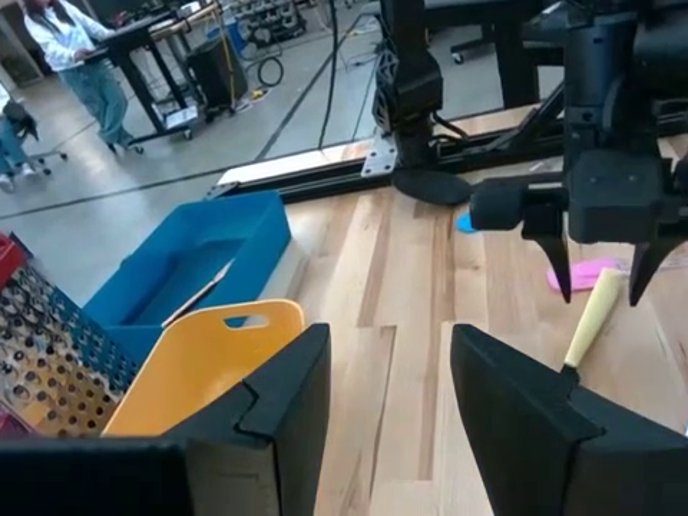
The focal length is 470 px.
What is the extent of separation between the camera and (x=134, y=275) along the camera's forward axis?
24.52 inches

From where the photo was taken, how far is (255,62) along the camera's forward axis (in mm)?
5069

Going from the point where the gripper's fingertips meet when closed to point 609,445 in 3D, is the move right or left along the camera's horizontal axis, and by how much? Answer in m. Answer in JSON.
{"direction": "right", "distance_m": 0.021}

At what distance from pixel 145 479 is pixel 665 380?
1.280 feet

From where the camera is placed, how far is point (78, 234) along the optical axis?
125.07 inches

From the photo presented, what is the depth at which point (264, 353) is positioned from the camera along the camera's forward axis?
45.0 centimetres

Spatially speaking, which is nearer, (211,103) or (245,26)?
(211,103)

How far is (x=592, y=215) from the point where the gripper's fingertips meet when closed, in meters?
0.206

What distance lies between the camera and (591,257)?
446 mm

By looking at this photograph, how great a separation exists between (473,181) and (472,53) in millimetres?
3371

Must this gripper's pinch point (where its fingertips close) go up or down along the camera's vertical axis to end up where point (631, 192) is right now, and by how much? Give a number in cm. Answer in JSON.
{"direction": "up", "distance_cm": 5.7}

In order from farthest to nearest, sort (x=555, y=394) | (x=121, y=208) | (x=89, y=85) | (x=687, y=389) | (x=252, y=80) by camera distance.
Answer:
(x=252, y=80), (x=89, y=85), (x=121, y=208), (x=687, y=389), (x=555, y=394)

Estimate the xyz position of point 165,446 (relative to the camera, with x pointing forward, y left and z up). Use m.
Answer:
(0.036, 0.014, -0.015)

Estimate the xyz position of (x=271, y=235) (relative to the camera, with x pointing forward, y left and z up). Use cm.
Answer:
(60.4, 9.4, 2.9)

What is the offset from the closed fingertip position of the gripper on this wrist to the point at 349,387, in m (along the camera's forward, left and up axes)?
(0.308, 0.007, -0.097)

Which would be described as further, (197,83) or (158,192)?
(197,83)

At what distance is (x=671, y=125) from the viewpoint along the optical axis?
55.8cm

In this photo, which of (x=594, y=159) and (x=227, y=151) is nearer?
(x=594, y=159)

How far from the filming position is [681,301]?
375 mm

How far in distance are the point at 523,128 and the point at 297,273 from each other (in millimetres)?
348

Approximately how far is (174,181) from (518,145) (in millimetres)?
3143

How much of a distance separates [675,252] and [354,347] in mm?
308

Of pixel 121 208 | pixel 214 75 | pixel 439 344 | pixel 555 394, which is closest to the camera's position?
pixel 555 394

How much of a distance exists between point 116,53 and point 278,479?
4484mm

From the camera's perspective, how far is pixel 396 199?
0.641 meters

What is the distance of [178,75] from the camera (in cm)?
432.0

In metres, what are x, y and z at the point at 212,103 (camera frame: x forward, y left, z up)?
(4.339, 1.220, 1.435)
